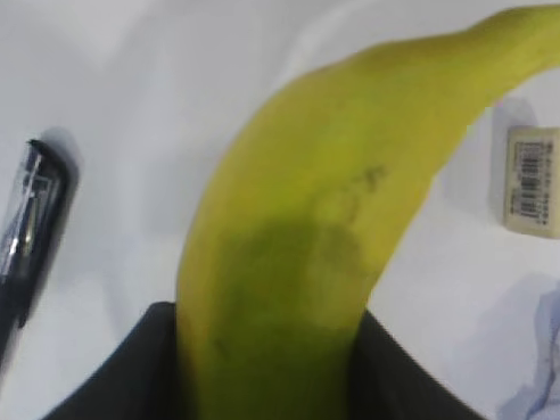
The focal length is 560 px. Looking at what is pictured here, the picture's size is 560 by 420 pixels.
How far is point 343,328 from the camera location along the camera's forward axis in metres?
0.093

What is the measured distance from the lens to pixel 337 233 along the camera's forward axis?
8.9 centimetres

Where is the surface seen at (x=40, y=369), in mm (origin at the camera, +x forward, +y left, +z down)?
(157, 68, 45)

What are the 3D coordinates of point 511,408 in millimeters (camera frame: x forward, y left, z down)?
(194, -77, 66)

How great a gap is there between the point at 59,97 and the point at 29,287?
0.052 m

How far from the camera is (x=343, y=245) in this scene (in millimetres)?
90

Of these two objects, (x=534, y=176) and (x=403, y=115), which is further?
(x=534, y=176)

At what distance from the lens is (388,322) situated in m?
0.180

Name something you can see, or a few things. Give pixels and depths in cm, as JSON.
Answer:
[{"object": "banana", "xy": [328, 229], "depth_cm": 8.9}]

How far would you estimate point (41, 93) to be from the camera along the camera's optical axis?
148 millimetres

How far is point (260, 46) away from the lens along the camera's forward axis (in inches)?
6.29

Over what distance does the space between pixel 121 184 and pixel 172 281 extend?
1.25 inches

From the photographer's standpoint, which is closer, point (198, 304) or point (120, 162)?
point (198, 304)

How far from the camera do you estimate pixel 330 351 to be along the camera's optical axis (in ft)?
0.302

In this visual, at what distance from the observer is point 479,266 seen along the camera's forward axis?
0.185m

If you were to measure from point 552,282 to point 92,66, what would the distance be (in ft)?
0.523

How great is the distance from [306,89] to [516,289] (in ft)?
0.411

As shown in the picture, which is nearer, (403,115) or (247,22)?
(403,115)
